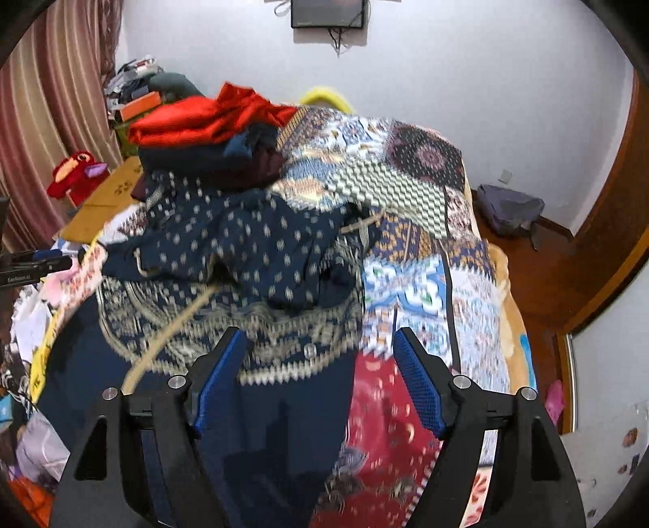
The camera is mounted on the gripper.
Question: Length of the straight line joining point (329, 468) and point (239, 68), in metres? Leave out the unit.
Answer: 1.863

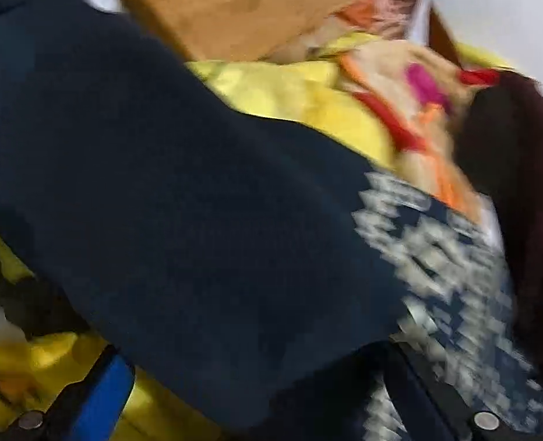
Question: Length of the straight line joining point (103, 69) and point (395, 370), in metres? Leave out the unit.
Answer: 0.143

